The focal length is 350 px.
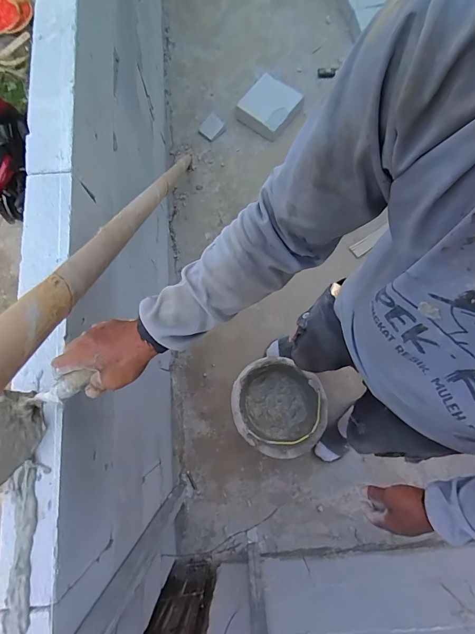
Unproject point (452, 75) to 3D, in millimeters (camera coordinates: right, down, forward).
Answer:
(112, -125, 182)

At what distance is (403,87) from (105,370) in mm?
367

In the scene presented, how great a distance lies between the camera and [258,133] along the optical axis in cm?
152.1

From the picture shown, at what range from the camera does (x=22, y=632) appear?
1.405ft

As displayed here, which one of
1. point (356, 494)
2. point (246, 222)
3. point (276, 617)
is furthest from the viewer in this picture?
point (356, 494)

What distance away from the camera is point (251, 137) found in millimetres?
1527

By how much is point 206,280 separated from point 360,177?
0.190m

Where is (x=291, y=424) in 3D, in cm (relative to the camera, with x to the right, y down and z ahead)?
(17.9, 35.5, 116.0)

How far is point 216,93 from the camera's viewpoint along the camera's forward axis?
161.5cm

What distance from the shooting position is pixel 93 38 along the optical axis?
1005 millimetres

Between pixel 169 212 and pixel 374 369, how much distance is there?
3.884 feet

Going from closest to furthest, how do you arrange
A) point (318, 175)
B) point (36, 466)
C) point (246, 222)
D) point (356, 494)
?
point (318, 175), point (246, 222), point (36, 466), point (356, 494)

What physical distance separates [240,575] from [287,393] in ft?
1.819

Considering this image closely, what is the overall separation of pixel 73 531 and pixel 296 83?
1.783m

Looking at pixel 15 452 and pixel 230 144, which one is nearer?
pixel 15 452

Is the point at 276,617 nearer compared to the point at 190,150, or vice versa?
the point at 276,617

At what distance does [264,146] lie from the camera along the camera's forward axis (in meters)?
1.521

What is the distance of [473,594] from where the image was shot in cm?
89.6

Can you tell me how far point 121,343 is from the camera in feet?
1.293

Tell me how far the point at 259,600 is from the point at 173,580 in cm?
43.7

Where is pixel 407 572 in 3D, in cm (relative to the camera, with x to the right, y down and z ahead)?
(49.1, 73.8, 101.5)

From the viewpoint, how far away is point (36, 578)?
0.440 m

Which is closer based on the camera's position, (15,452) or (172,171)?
(15,452)
